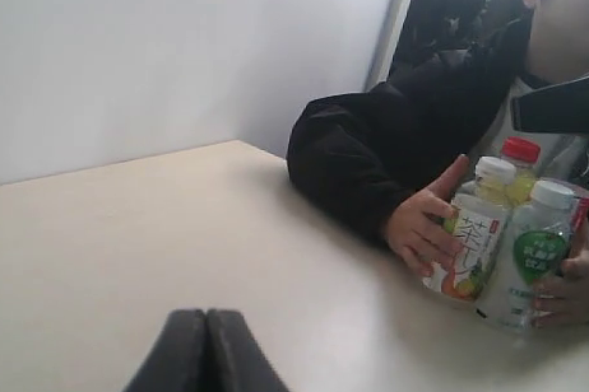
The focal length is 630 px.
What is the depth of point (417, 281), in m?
0.787
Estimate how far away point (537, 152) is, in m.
0.655
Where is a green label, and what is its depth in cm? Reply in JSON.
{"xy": [539, 250], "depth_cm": 64.5}
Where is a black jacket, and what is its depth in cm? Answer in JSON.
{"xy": [366, 150], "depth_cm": 88.9}
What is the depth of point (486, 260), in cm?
68.3
